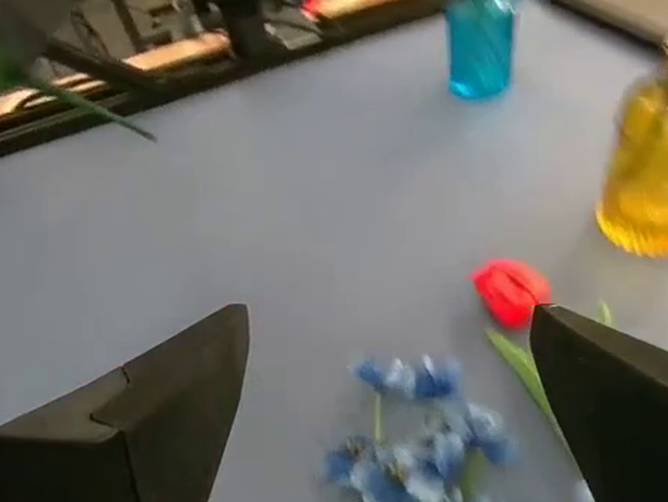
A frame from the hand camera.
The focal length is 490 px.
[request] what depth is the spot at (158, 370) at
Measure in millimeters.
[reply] 75 millimeters
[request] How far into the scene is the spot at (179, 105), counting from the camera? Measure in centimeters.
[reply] 60 centimeters
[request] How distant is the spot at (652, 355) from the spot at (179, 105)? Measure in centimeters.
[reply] 60 centimeters
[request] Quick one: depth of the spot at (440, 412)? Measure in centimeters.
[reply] 27 centimeters
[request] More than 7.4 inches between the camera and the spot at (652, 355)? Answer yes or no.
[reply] No
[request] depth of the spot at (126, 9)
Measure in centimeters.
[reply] 239 centimeters
